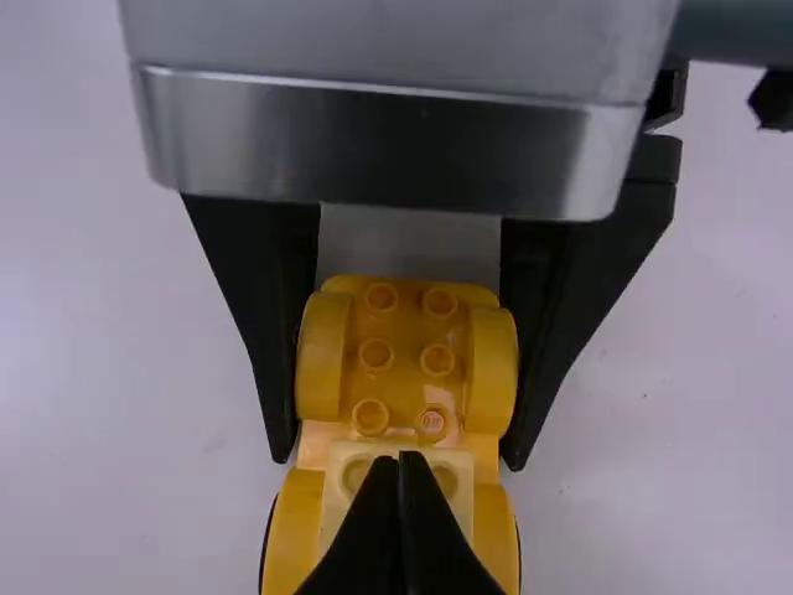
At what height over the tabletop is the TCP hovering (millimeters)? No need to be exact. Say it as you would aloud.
Forty-five millimetres.
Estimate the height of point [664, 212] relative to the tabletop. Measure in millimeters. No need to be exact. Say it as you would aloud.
Sixty-eight millimetres.
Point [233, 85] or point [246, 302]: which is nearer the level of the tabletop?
Point [246, 302].
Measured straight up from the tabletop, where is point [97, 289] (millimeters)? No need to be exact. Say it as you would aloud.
Zero millimetres.
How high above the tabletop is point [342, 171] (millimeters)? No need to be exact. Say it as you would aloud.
Ninety-nine millimetres.
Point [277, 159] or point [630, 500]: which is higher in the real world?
Point [277, 159].
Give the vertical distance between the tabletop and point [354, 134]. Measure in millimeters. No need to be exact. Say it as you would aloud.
One hundred three millimetres.
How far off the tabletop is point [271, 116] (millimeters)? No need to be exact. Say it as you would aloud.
One hundred three millimetres.
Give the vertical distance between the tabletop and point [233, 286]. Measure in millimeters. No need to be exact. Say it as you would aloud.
Fifty-one millimetres.
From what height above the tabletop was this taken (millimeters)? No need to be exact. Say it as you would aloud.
One hundred forty-six millimetres.
